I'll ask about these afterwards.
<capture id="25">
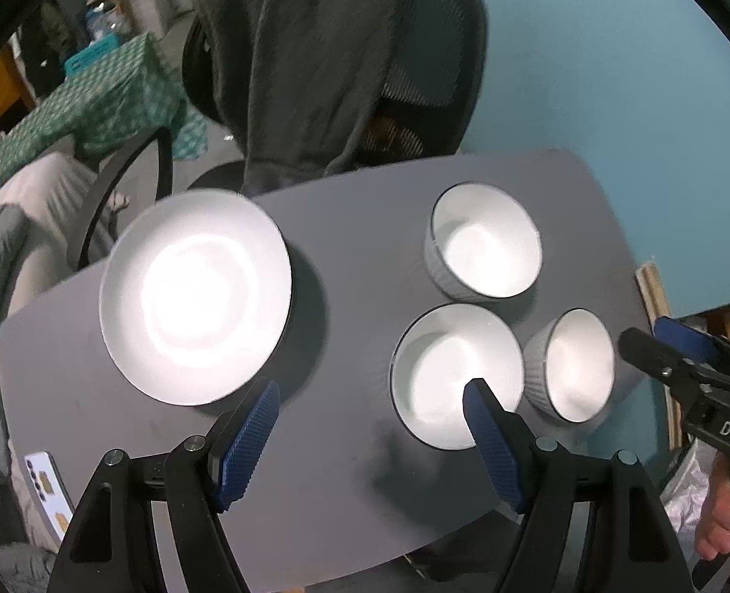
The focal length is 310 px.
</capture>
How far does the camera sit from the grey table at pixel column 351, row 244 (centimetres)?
It's about 28 cm away.

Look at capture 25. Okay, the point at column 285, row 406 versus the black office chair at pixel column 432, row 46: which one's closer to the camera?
Should be the point at column 285, row 406.

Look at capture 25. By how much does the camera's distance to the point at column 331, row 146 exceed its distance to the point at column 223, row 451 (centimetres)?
That's about 37 cm.

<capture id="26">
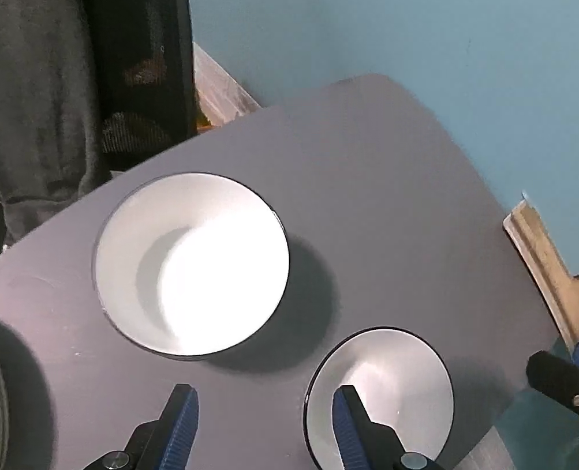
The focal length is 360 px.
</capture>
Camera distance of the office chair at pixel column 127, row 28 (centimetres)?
27 cm from the camera.

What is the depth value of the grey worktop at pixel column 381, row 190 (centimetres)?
The grey worktop at pixel column 381, row 190 sits about 32 cm away.

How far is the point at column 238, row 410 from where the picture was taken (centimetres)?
23 cm.

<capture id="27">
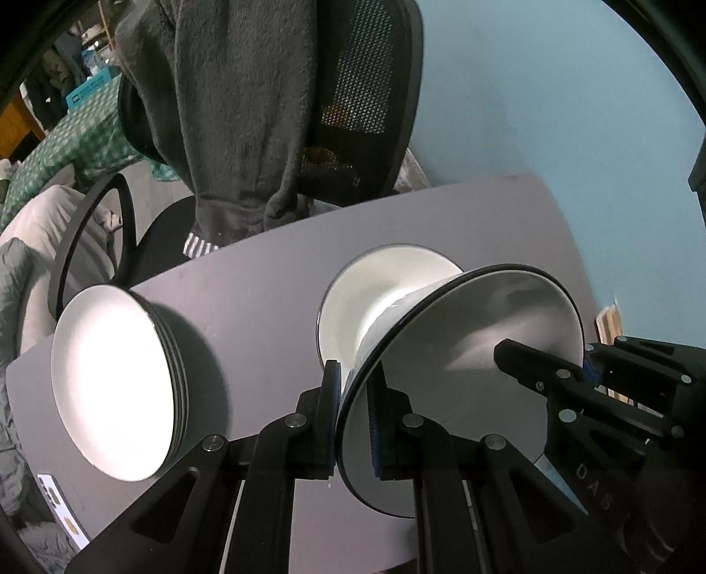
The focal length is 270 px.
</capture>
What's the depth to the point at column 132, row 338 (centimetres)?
Depth: 18 cm.

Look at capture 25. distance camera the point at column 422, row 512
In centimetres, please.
Maybe 23 cm.

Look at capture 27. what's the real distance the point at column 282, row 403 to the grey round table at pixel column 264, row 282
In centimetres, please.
roughly 10 cm

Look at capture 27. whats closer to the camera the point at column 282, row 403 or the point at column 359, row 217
Looks like the point at column 282, row 403.

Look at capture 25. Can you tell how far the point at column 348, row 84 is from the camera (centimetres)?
That's 34 cm.

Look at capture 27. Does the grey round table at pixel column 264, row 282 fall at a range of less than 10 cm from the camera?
no

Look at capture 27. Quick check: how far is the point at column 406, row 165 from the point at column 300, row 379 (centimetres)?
Around 62 cm, point to point.

